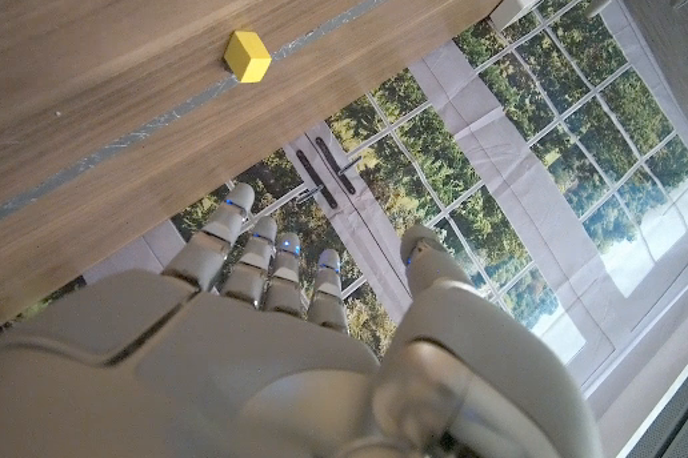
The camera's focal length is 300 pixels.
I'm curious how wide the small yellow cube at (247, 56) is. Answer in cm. 3.3 centimetres
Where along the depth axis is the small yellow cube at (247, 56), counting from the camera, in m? 0.243 metres
